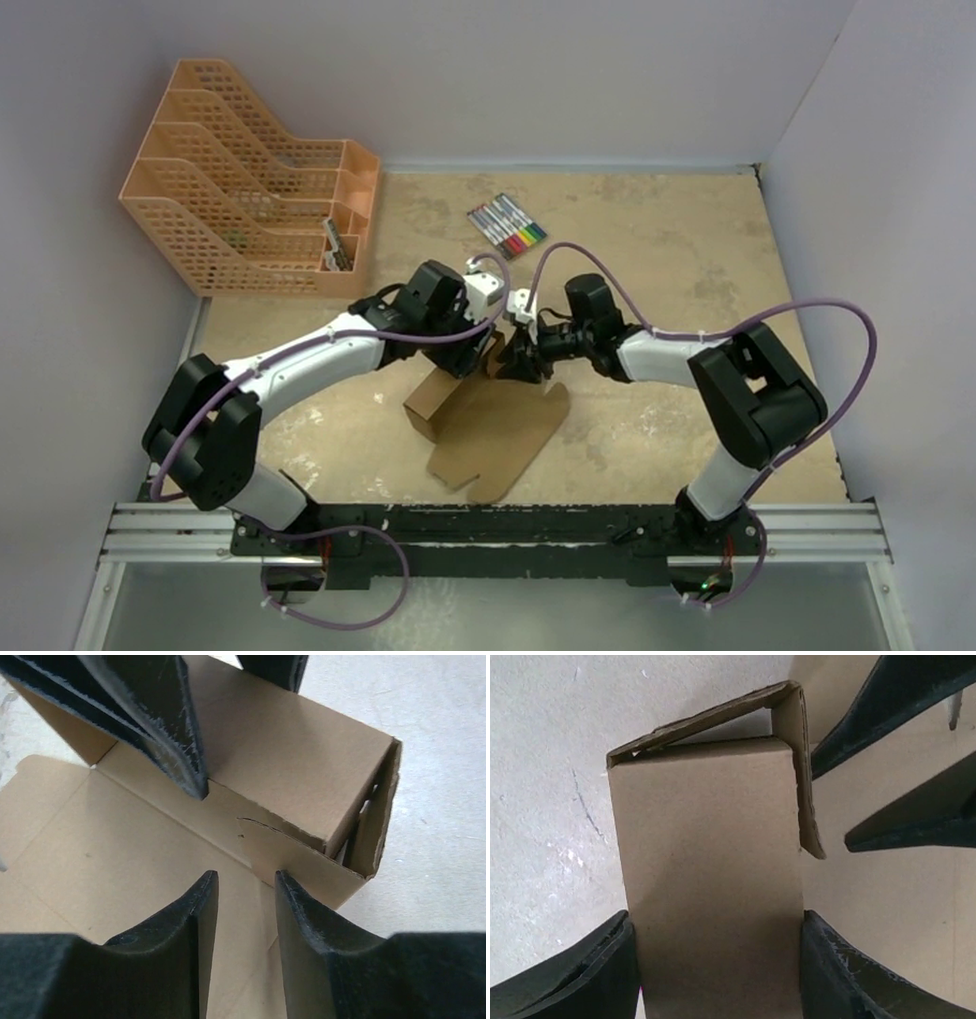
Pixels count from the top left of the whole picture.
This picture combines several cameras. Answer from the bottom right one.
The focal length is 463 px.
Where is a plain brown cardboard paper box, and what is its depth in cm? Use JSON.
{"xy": [706, 838], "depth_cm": 12.6}
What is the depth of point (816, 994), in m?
0.112
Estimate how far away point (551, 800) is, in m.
0.206
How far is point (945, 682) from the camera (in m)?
0.097
